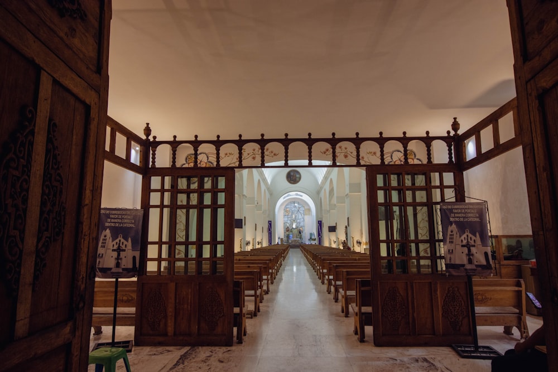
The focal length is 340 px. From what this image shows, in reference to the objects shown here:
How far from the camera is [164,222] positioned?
216 inches

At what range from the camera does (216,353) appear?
4.58m

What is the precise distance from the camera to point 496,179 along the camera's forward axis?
27.6ft

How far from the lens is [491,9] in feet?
12.7

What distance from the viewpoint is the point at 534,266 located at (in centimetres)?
682

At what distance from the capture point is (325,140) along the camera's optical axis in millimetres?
5426

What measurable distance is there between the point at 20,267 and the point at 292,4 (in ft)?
11.7

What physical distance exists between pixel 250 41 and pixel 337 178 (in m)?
16.9

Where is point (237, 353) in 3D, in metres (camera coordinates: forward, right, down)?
(4.57, -0.56, 2.27)

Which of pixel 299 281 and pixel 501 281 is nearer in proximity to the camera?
pixel 501 281

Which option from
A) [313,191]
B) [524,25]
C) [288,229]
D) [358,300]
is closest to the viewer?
[524,25]

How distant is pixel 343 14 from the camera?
394 centimetres

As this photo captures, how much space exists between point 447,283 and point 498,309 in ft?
3.70

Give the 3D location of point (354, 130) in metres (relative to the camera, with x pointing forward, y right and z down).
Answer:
(8.05, 1.79, -1.33)

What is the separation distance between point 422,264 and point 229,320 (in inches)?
119

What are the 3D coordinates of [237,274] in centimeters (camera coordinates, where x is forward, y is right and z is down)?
(705, -87, 184)

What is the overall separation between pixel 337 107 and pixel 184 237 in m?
3.83

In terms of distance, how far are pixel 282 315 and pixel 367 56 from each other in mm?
4951

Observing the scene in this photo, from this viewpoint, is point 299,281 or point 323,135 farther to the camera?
point 299,281

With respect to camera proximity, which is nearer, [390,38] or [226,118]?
[390,38]

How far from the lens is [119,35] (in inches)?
166

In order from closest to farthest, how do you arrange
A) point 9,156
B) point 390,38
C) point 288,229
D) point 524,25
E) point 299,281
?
point 9,156
point 524,25
point 390,38
point 299,281
point 288,229

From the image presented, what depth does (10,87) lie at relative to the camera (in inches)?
54.4
